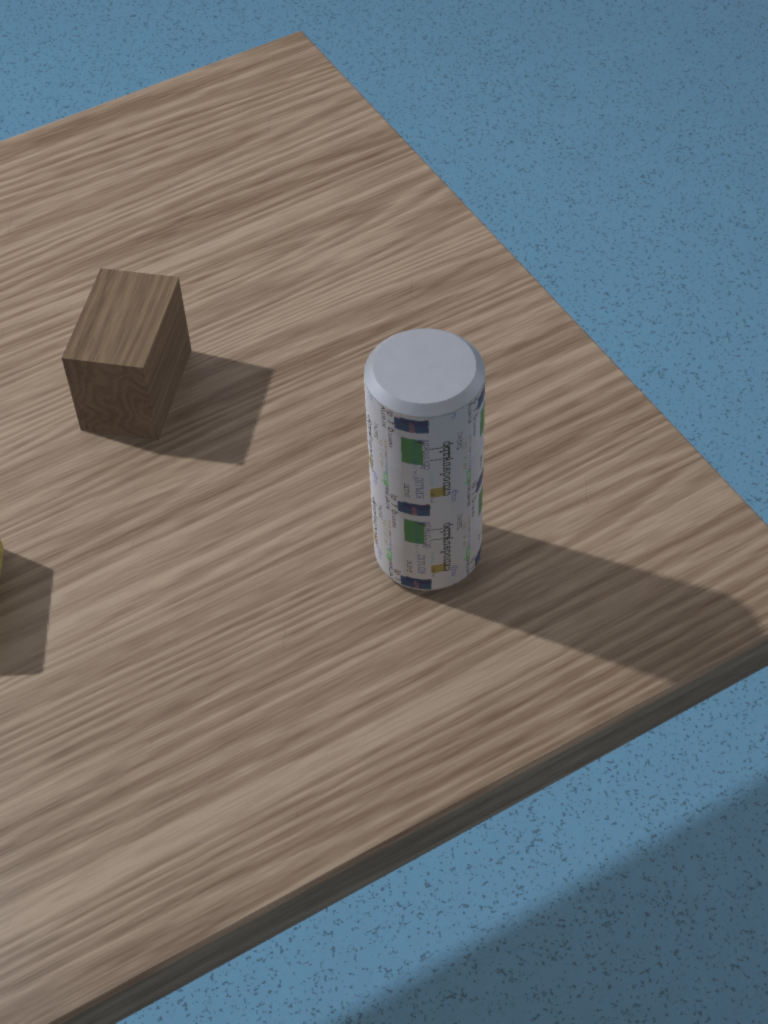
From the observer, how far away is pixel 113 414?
2.833 feet

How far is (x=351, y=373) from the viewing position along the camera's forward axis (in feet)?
2.950

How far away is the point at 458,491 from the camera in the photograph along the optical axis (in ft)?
2.456

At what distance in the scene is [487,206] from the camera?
210.1 centimetres

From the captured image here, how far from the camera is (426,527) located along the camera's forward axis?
0.763m

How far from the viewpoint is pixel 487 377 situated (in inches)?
35.20

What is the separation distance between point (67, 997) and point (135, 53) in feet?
6.117

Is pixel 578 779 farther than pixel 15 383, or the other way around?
pixel 578 779

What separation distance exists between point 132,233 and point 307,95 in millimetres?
162

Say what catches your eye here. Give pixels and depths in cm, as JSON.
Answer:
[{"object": "can", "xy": [426, 456], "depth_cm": 72.3}]

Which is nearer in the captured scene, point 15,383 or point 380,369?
point 380,369

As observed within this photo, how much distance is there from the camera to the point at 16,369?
2.983ft

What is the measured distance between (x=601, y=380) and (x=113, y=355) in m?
0.260

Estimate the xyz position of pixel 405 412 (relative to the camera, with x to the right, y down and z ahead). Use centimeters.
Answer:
(0.9, -4.3, 70.4)

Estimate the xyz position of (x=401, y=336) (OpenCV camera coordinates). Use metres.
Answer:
(0.008, -0.078, 0.728)

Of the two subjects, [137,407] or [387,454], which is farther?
[137,407]

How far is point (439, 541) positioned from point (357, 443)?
115mm

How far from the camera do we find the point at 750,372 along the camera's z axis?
6.253 ft
